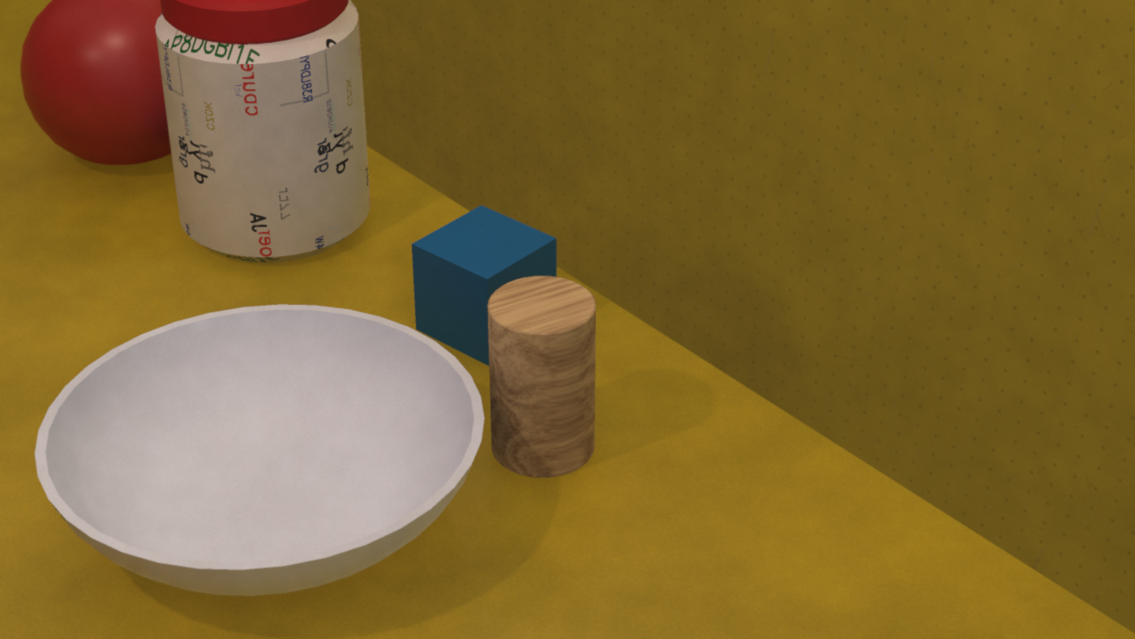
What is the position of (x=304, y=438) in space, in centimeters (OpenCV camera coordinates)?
(-8.3, 3.7, 59.9)

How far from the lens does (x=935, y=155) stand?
3.004ft

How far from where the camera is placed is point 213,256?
699 mm

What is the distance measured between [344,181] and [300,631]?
0.208 meters

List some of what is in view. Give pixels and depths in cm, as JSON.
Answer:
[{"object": "cylinder", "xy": [542, 375], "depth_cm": 56.7}]

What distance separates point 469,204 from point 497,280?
0.645m

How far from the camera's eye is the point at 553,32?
3.685 feet

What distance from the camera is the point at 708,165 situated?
105.4cm

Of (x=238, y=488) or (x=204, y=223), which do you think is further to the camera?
(x=204, y=223)

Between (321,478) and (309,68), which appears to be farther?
(309,68)

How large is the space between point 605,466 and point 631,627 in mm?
73

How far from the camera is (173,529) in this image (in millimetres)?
562

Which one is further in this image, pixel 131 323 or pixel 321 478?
pixel 131 323

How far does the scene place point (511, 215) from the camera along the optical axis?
122.9 centimetres

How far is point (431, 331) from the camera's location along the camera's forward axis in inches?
25.68

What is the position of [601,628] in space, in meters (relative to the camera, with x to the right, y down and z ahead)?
(0.009, 0.086, 0.532)

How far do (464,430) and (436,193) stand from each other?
0.627 feet

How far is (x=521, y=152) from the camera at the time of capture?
1.194m
